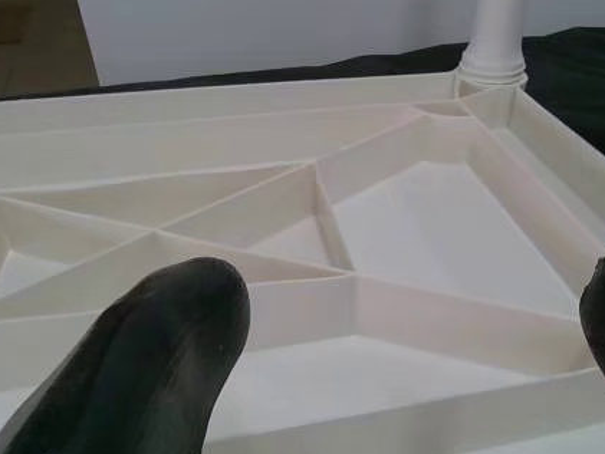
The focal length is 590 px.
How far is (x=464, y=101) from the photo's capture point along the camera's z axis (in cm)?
38.1

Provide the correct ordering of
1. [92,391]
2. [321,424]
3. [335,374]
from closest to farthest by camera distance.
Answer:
1. [92,391]
2. [321,424]
3. [335,374]

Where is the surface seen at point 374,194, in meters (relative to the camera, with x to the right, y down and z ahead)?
(0.042, -0.018, 0.336)

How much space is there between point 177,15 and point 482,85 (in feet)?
1.006

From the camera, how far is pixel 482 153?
0.342 m

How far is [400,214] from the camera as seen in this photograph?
0.317 metres

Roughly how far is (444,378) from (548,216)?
0.118 metres

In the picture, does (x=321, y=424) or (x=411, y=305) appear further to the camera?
(x=411, y=305)

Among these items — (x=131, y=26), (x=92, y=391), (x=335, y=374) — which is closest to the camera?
(x=92, y=391)

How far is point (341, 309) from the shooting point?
0.761 feet

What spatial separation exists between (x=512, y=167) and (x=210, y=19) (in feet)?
1.188

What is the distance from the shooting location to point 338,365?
222mm

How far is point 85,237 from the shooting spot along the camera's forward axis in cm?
28.2

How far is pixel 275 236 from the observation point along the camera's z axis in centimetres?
29.7

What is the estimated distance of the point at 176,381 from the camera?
73mm

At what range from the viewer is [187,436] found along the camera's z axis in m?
0.078

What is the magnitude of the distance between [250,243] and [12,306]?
0.104 metres

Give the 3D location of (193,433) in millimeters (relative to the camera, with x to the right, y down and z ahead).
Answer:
(-15, 28, 81)

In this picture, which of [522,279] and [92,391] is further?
[522,279]

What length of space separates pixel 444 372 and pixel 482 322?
24 millimetres

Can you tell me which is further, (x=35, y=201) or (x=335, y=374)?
(x=35, y=201)

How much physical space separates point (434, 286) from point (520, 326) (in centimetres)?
5.9

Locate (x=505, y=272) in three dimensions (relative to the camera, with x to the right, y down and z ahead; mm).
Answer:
(96, 21, 269)
